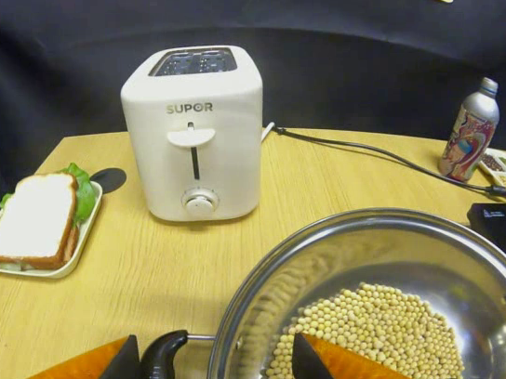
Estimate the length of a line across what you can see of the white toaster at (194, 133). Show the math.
Physical size ≈ 11.0 cm
Edges: (130, 136), (260, 130)
Size in pixels = √((260 - 130)² + (136 - 130)²) = 130 px
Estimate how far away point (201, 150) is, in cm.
24.0
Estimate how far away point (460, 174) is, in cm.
34.4
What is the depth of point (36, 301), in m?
0.233
